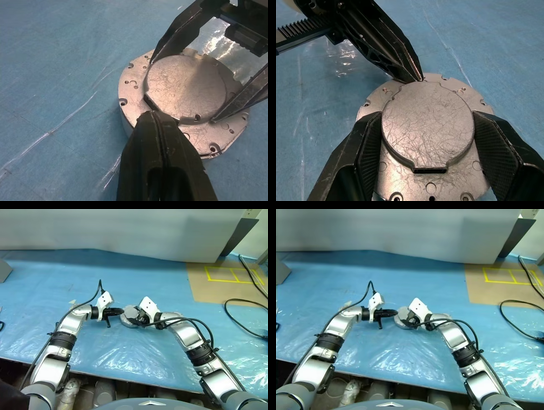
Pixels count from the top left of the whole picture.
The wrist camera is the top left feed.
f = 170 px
How far does the motor housing seen at <134, 89> lie from the point of view of this shot? Answer: 123 millimetres
What's the depth to the spot at pixel <175, 23>? Answer: 123 millimetres
What distance separates the spot at pixel <49, 99> from the camera? Answer: 154 millimetres
Let me check the distance from the spot at pixel <145, 27> to the motor housing seen at <134, 89>. Answer: 149 millimetres
Nearer to camera: the spot at pixel <129, 9>, or the spot at pixel <112, 127>? Answer: the spot at pixel <112, 127>
